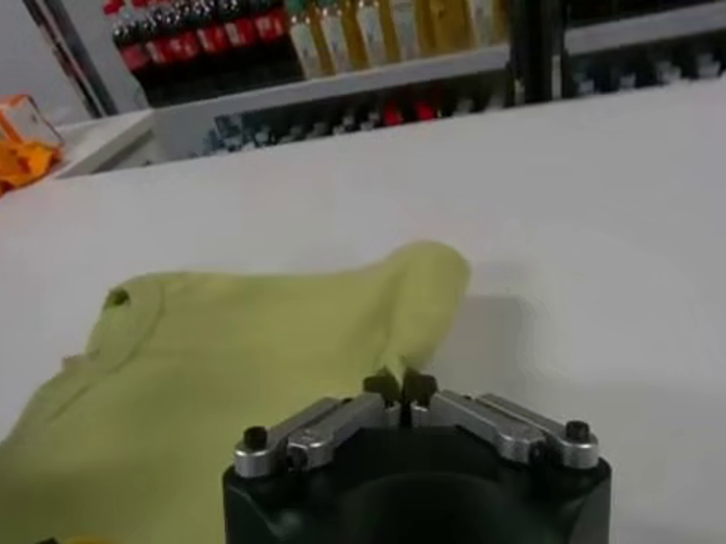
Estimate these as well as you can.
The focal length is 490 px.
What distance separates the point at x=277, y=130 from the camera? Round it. It's roughly 51 inches from the lens.
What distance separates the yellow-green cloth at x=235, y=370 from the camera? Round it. It's roughly 11 inches from the lens.
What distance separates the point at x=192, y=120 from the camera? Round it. It's roughly 46 inches from the lens.
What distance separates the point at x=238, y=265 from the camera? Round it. It's roughly 16 inches from the lens.
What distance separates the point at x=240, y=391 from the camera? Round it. It's roughly 11 inches from the lens.
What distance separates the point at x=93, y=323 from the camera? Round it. It's roughly 15 inches from the lens.
